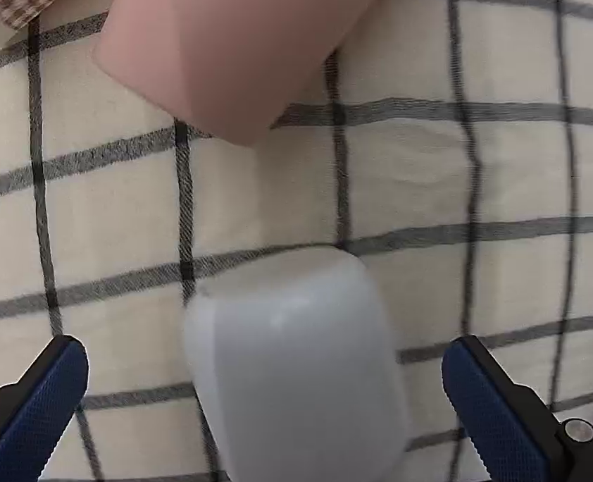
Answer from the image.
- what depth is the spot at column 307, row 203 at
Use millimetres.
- 160 mm or so.
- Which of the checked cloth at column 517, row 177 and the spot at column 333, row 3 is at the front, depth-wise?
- The closer one is the spot at column 333, row 3.
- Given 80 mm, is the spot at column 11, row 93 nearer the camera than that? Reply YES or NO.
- NO
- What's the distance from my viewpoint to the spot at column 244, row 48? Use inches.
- Roughly 3.8 in from the viewpoint.
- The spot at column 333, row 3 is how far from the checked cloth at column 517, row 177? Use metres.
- I'd say 0.113 m.
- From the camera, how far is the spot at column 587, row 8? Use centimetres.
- Roughly 15.3 cm.
